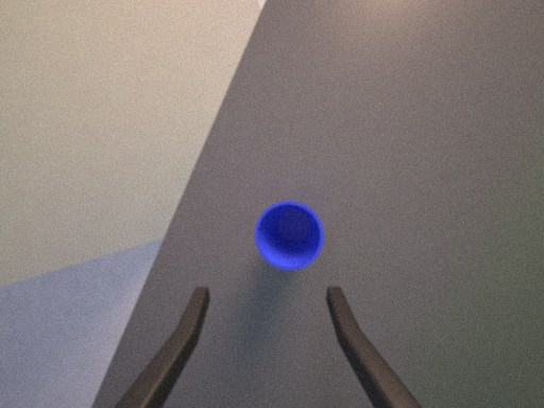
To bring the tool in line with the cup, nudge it right.
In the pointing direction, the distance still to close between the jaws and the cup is 16.0 centimetres.
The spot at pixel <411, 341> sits 25.8 centimetres from the gripper's fingertips.
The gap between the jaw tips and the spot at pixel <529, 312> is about 33.0 centimetres.
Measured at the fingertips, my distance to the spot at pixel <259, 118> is 23.7 centimetres.
